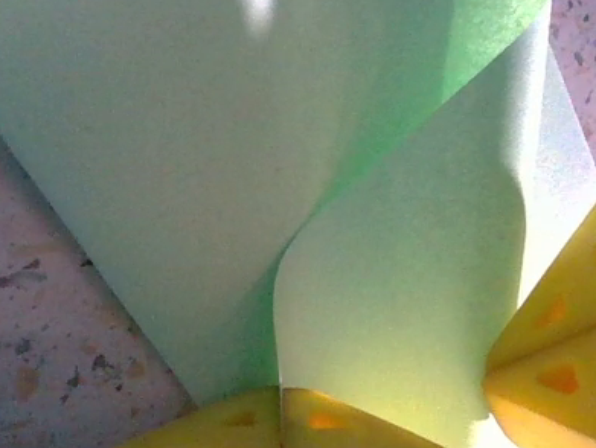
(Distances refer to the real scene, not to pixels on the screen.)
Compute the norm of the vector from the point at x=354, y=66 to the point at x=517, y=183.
About 0.044 meters, straight-line.
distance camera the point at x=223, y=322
Around 0.089 meters.
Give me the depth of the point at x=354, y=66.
The camera is 0.096 meters from the point at x=354, y=66.
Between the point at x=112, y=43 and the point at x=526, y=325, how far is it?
Just about 0.073 meters.
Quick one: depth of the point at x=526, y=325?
Estimated at 0.093 meters.
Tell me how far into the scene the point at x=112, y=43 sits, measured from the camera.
0.076 meters, roughly.
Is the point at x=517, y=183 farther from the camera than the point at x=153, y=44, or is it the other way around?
The point at x=517, y=183.
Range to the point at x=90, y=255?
The depth is 0.079 meters.
